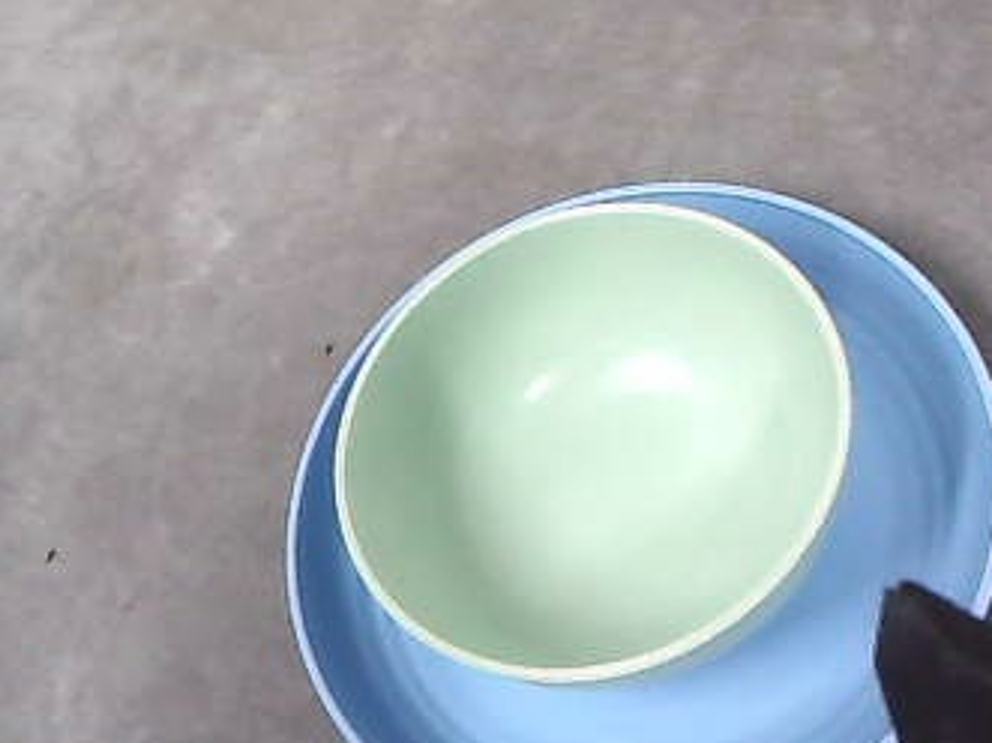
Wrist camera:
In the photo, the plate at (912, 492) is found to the right of the gripper.
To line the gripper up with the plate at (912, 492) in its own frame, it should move 5 in right and 4 in down.
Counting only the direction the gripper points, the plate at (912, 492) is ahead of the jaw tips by 8 in.
